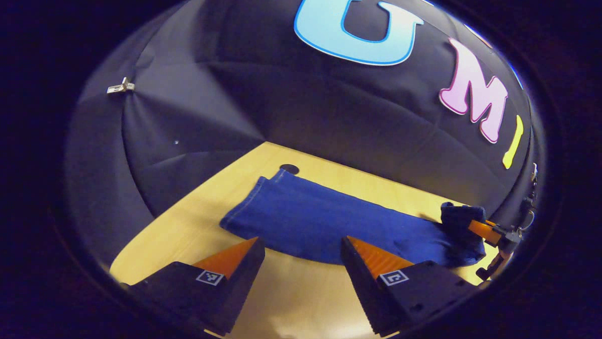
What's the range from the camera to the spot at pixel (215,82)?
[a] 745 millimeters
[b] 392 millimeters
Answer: b
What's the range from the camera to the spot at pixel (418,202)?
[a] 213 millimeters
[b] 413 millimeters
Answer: b
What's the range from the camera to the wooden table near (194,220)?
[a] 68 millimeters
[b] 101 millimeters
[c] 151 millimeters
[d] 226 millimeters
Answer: d
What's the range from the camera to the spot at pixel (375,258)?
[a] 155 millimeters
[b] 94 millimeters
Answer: b
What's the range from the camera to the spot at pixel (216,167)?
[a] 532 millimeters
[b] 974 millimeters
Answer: a
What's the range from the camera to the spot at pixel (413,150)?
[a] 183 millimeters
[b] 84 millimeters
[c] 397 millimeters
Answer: c
